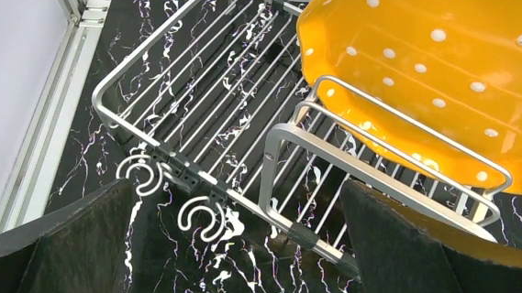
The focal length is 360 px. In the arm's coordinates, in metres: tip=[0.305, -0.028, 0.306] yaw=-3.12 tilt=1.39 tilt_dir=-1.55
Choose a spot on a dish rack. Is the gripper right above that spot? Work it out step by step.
Dish rack: at (229, 124)
Spot straight below the gripper: (233, 292)
Gap right in the image ≈ -0.012 m
Gap up in the image ≈ 0.224 m
Image right, in the arm's axes = (cos(yaw), sin(yaw)) = (cos(-3.12), sin(-3.12)) = (-1.000, -0.022)
Image up, in the arm's axes = (-sin(yaw), cos(yaw)) = (0.022, -1.000)
Move = gap right × image right + gap up × image up = -0.012 × (-1.000, -0.022) + 0.224 × (0.022, -1.000) = (0.017, -0.224) m
Target = tip + move = (0.305, -0.028) + (0.017, -0.224) = (0.322, -0.252) m
Distance to move = √(0.017² + (-0.224)²) = 0.225 m
Lined up (within 0.02 m)? 0.225 ≥ 0.02, so no
